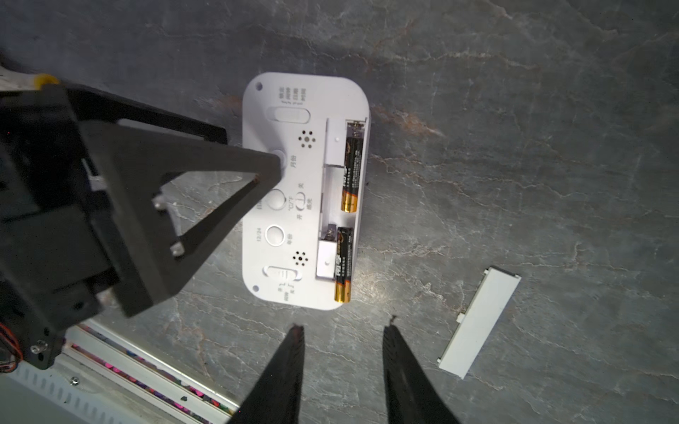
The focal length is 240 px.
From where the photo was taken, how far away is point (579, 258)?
181mm

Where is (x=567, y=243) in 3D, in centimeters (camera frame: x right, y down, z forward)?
(17.1, 2.7, 17.9)

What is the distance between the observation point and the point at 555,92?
16.1 centimetres

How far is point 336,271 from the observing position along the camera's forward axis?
151 mm

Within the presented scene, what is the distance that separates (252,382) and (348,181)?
0.224 m

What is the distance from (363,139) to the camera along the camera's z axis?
137 millimetres

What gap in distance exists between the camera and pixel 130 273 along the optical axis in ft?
0.282

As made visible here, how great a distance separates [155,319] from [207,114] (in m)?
0.195

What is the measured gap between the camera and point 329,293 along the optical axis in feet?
0.512

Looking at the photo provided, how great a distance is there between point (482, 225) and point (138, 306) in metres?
0.209

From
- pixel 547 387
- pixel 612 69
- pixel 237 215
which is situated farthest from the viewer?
pixel 547 387

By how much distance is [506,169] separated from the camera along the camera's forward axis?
0.174 metres

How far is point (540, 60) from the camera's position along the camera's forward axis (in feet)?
0.518

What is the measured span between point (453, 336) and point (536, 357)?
2.76 inches

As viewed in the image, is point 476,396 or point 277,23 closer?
point 277,23

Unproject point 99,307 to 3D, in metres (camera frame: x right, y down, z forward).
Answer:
(-0.080, 0.031, 0.079)

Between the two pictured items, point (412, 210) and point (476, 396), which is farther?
point (476, 396)

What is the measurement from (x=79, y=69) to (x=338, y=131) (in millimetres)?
227

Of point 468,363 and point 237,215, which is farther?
point 468,363

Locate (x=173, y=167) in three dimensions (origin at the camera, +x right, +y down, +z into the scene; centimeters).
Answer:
(-6.5, -1.4, 9.2)

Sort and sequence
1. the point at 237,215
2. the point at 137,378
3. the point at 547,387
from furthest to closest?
1. the point at 137,378
2. the point at 547,387
3. the point at 237,215

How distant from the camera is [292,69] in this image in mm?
175

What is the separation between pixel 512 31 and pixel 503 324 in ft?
0.670
